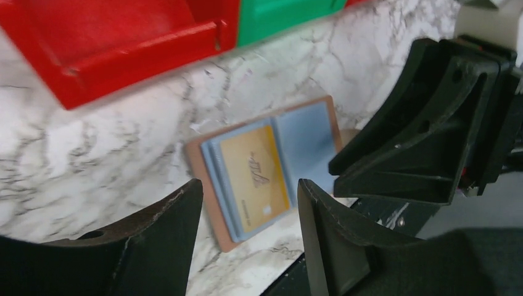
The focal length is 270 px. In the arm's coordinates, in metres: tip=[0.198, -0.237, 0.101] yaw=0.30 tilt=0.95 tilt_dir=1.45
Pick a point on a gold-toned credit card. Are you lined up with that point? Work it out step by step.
Gold-toned credit card: at (249, 150)
Where the gripper would land, going straight down: (205, 171)
Gap right in the picture ≈ 0.039 m
Gap up in the picture ≈ 0.016 m
Picture right, in the arm's axes = (cos(yaw), sin(yaw)) = (cos(0.30), sin(0.30)) = (0.955, 0.296)
Picture up, in the arm's axes = (-sin(yaw), cos(yaw)) = (-0.296, 0.955)
Move = gap right × picture right + gap up × picture up = 0.039 × (0.955, 0.296) + 0.016 × (-0.296, 0.955) = (0.033, 0.027) m
Target = tip + move = (0.198, -0.237) + (0.033, 0.027) = (0.231, -0.210) m
Distance to move = √(0.033² + 0.027²) = 0.043 m
Lined up (within 0.02 m)? 0.043 ≥ 0.02, so no
